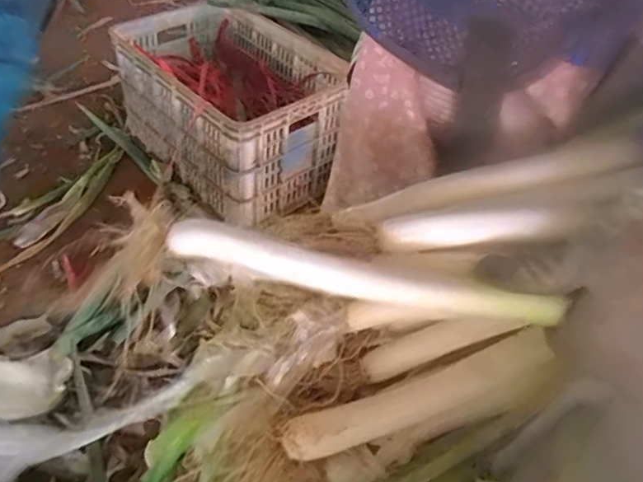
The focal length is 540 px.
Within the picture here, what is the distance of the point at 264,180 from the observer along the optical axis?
111.1 centimetres

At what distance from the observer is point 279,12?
1.363m

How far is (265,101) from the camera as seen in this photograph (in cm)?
127.9

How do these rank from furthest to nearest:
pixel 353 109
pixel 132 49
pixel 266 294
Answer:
pixel 132 49, pixel 353 109, pixel 266 294

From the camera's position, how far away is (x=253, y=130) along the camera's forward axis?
3.217 feet

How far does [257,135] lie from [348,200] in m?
0.518

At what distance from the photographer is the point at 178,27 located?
52.30 inches

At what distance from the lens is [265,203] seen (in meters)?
1.161

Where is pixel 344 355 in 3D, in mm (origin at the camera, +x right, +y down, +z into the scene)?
(16, 82, 417)

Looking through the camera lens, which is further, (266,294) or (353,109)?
(353,109)

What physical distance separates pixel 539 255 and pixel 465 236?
47mm

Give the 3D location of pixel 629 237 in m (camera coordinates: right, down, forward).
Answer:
(0.169, -0.004, 0.311)

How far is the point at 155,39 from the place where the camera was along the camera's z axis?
1.290 metres

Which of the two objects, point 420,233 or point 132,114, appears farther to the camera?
point 132,114

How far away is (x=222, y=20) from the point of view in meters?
1.348

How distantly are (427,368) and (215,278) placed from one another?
0.552 feet

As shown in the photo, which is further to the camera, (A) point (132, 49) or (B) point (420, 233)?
(A) point (132, 49)

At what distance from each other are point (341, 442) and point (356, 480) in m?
0.041

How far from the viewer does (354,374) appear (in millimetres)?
416

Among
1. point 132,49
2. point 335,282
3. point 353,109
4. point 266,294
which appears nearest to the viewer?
point 335,282

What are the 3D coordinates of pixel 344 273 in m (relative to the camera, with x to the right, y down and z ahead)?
(0.013, 0.019, 0.348)

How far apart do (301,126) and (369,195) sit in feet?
2.015
